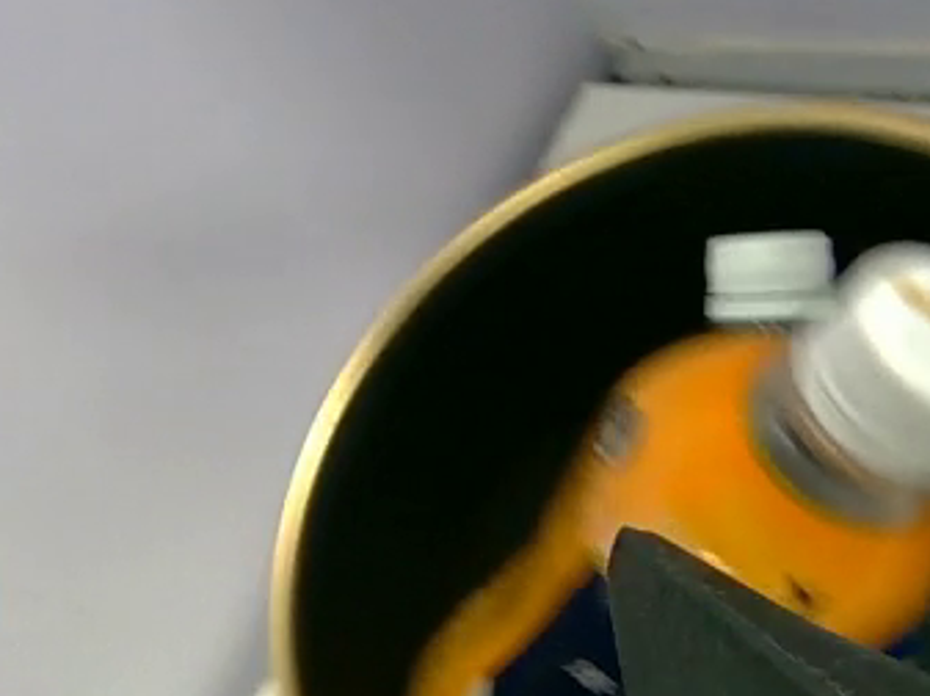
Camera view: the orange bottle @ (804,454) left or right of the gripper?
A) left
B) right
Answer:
B
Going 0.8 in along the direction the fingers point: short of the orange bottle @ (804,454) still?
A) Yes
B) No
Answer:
A
